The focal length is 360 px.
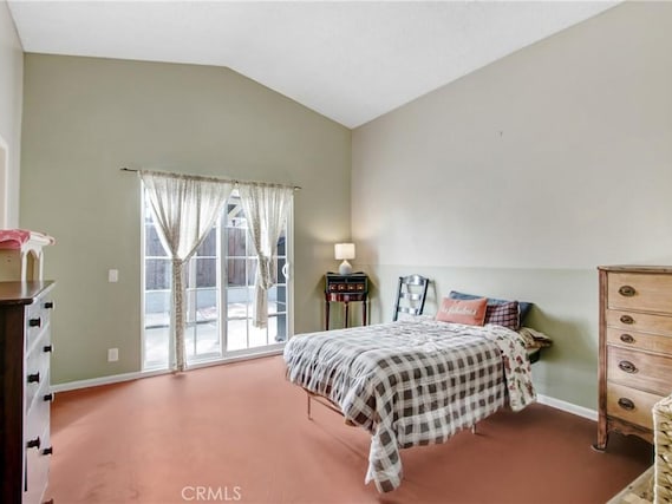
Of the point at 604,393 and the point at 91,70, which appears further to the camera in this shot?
the point at 91,70

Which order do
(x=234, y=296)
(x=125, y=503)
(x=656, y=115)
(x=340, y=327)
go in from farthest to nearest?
1. (x=340, y=327)
2. (x=234, y=296)
3. (x=656, y=115)
4. (x=125, y=503)

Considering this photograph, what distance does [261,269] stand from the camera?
4.36 meters

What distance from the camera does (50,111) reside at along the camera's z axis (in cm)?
324

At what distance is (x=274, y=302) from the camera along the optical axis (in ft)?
15.2

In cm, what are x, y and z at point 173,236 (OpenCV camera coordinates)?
(-175, -17, 375)

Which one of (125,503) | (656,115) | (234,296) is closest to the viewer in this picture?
(125,503)

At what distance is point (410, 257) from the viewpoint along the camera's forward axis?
4.36 m

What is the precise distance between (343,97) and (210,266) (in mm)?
2629

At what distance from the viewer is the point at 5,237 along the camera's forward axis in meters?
1.59

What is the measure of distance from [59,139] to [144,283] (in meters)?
1.58

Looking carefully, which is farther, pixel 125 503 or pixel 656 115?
pixel 656 115

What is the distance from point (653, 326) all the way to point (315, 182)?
3.73m

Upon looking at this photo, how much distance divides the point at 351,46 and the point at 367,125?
5.17 feet

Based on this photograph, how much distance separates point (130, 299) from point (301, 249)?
208 centimetres

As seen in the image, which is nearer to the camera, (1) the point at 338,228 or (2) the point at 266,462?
(2) the point at 266,462

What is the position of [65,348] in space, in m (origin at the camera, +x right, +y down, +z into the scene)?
(-2.57, 0.92, 3.29)

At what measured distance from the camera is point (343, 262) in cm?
503

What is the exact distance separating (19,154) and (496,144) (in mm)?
4404

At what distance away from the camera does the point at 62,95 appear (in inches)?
130

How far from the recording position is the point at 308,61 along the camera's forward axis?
3796 mm

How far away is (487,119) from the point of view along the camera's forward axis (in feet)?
11.7

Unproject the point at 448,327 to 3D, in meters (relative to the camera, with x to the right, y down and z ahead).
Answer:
(0.95, 0.64, 3.07)
